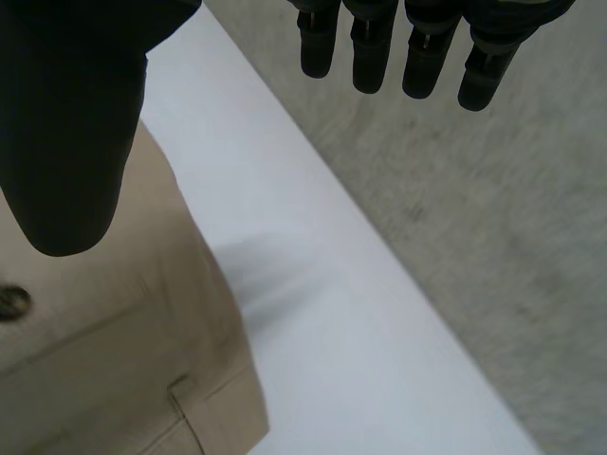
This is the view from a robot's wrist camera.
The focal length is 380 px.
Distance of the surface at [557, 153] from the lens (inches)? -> Around 18.9 in
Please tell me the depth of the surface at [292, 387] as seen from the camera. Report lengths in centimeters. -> Around 32.9 cm
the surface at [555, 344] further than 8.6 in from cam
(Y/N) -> Y
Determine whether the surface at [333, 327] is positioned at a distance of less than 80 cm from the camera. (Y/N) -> Y
